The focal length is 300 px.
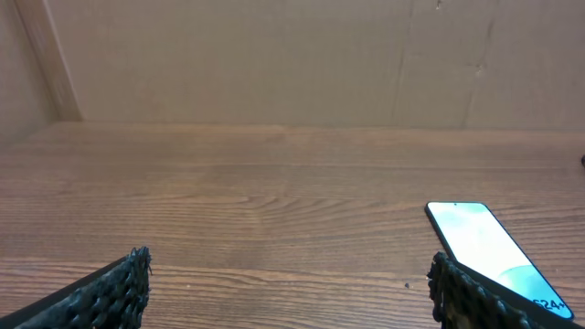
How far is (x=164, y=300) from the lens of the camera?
269 millimetres

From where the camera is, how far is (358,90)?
58.1 centimetres

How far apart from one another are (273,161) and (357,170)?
136mm

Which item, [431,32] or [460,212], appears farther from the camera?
[431,32]

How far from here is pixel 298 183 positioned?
0.43m

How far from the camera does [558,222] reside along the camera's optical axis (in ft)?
1.17

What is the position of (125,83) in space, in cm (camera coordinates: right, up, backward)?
(-34.1, 16.5, -59.9)

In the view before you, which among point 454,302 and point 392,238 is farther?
point 392,238

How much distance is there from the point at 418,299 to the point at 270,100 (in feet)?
1.46

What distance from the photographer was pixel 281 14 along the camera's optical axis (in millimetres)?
522

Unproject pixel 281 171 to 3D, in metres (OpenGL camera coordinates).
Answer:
(-0.018, -0.010, -0.464)

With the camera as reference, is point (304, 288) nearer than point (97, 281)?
No

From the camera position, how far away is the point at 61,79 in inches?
23.70

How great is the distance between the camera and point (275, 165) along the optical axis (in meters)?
0.48

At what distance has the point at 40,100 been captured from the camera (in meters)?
0.61

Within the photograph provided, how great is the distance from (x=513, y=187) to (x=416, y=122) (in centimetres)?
23.0

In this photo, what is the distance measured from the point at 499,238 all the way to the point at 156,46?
2.040ft
